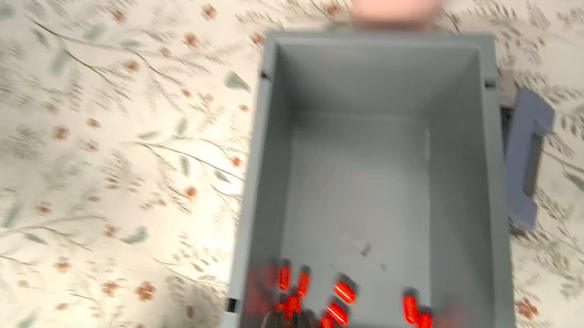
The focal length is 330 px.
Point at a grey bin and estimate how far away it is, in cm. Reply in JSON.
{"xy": [375, 192], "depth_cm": 30.4}
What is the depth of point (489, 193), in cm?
18.6
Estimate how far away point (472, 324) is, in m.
0.196
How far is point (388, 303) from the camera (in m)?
0.275
